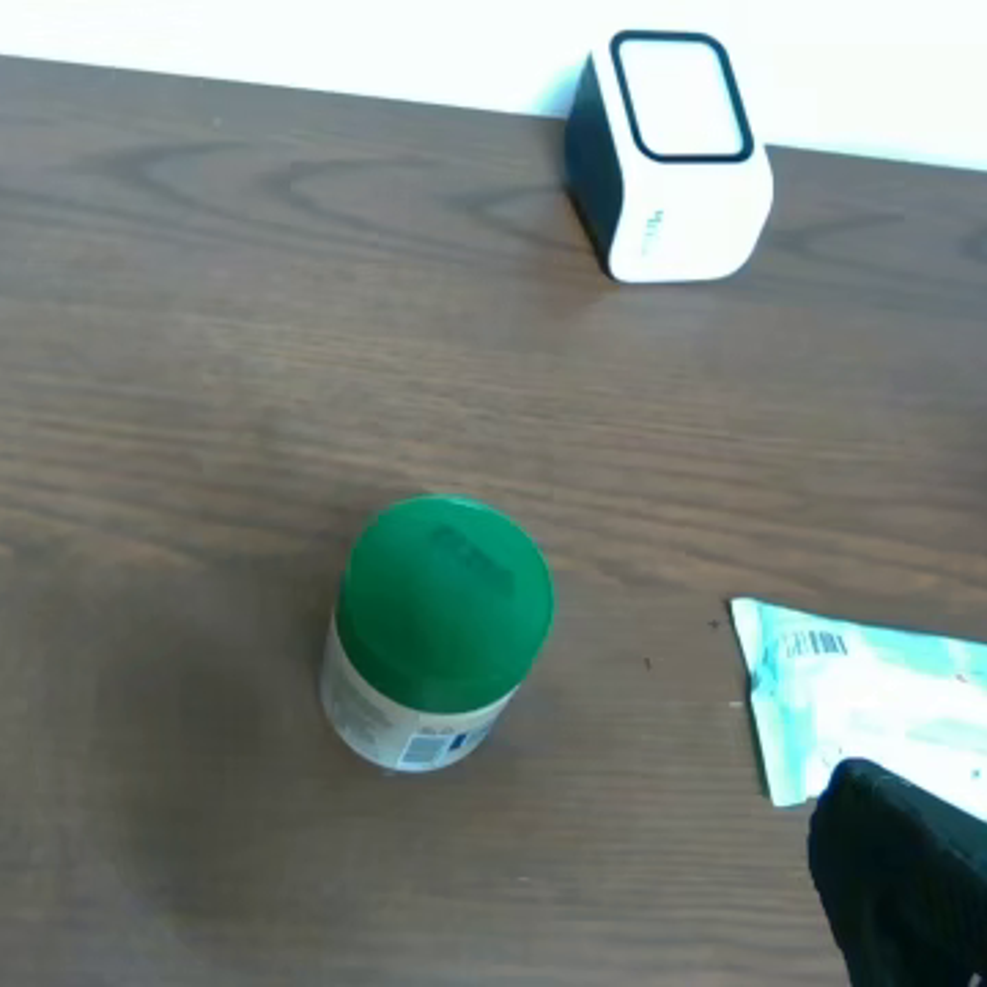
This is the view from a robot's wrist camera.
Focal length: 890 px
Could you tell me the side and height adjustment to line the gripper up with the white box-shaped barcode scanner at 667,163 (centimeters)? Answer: 14.5 cm right, then 2.4 cm up
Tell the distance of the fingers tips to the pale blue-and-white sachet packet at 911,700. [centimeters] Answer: 32.7 cm
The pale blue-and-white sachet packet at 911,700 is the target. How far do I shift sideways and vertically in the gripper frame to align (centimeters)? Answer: 20.5 cm right, then 15.2 cm down
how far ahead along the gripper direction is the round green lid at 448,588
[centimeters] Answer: 16.0 cm
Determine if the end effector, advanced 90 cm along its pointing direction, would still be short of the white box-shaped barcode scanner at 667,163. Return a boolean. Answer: False
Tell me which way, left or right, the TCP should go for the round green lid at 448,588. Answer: Right
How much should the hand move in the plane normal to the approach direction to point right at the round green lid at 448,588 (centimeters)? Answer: 1.9 cm right, then 7.2 cm down
